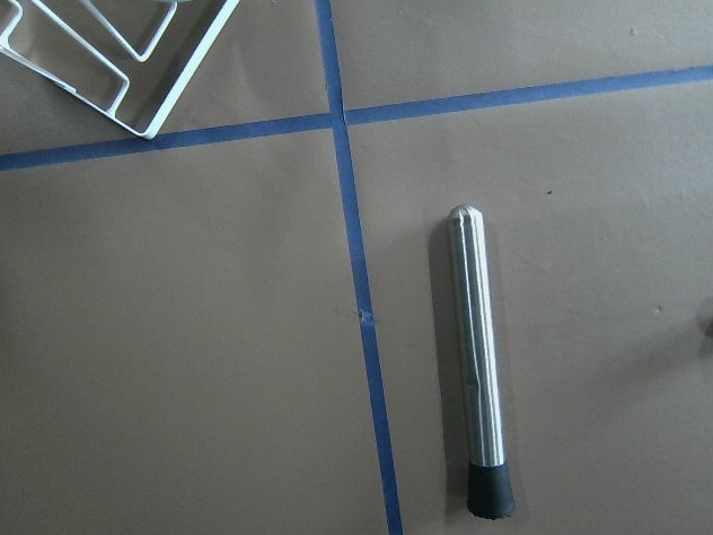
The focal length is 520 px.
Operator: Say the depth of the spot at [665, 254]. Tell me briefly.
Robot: Close to 365 millimeters.
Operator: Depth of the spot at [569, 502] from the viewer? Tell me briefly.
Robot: That's 373 millimeters.
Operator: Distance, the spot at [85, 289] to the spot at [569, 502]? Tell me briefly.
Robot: About 365 millimeters apart.
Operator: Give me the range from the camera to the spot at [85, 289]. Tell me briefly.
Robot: Approximately 343 millimeters.
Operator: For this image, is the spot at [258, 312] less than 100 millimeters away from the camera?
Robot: Nope
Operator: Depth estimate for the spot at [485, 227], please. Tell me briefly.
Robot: 357 millimeters.
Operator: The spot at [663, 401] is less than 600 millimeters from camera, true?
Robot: Yep
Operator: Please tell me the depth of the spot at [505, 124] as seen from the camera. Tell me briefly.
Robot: 353 millimeters or so.
